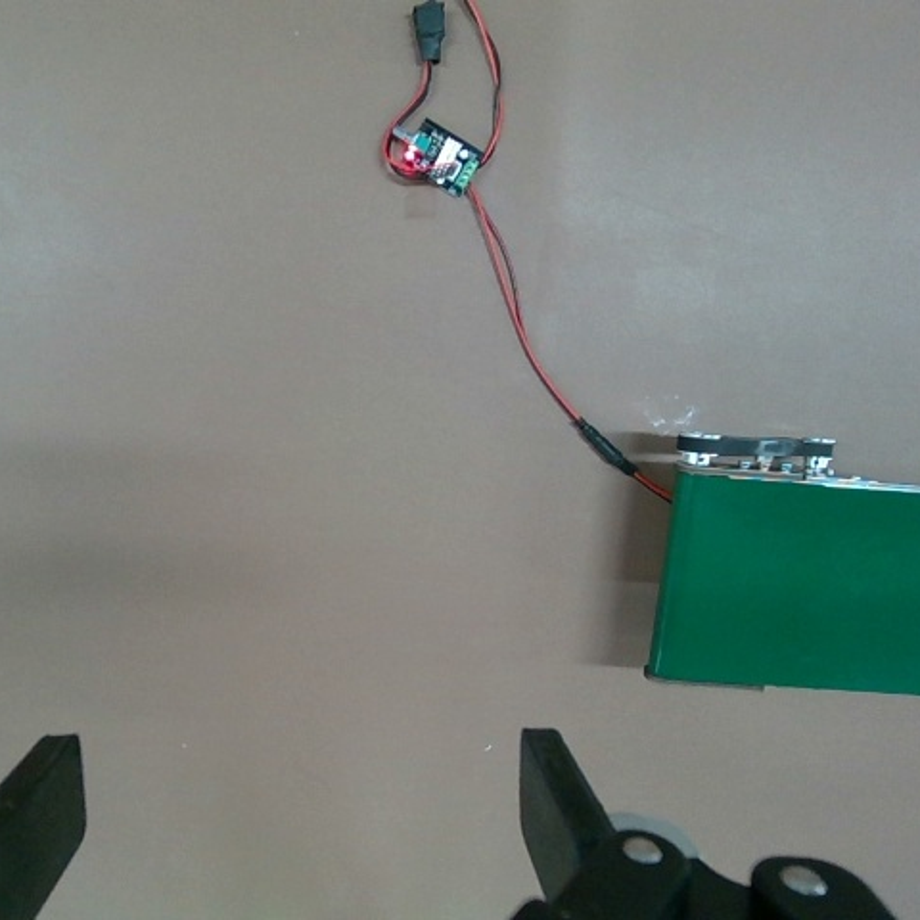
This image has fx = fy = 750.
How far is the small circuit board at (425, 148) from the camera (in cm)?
52.8
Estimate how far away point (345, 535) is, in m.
0.581
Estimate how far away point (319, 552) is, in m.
0.584
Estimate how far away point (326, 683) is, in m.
0.603
